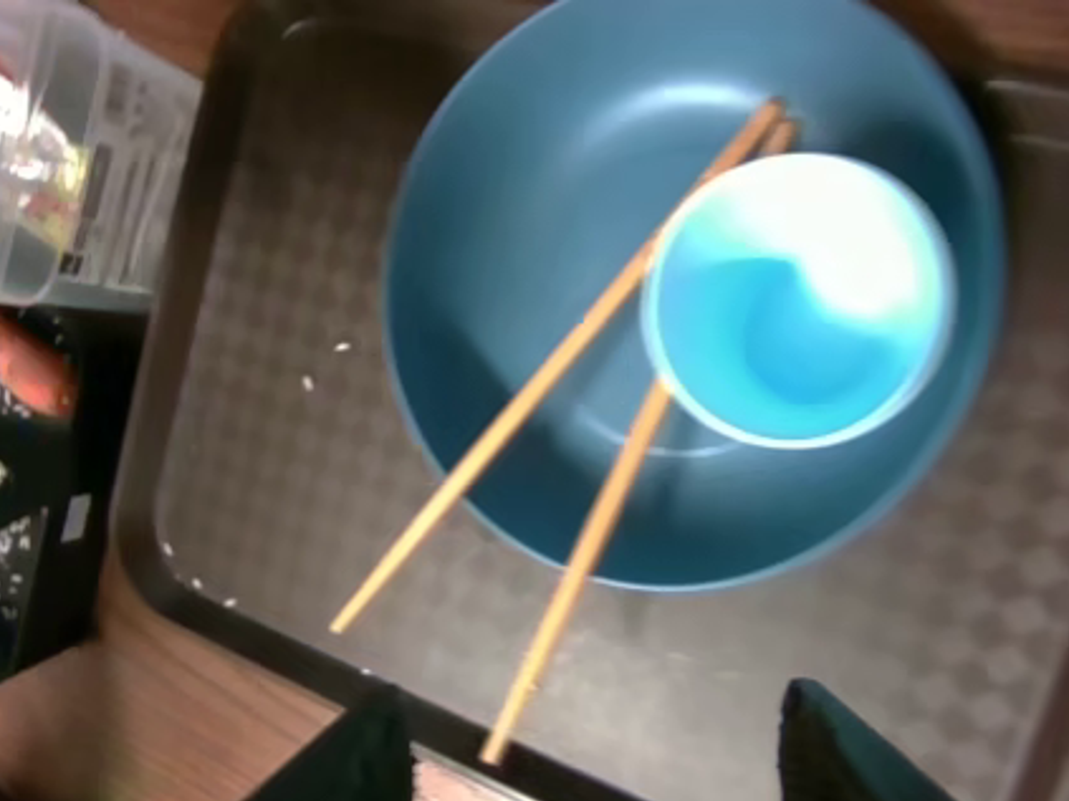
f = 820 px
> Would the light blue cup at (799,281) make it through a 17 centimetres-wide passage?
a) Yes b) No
a)
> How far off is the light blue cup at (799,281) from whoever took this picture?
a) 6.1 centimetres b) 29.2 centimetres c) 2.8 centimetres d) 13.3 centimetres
b)
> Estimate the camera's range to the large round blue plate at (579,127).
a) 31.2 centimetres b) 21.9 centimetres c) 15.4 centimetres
a)
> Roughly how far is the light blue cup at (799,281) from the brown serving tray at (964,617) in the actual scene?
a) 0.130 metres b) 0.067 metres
a)
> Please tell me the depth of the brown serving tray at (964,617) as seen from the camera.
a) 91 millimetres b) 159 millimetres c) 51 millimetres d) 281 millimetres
d)
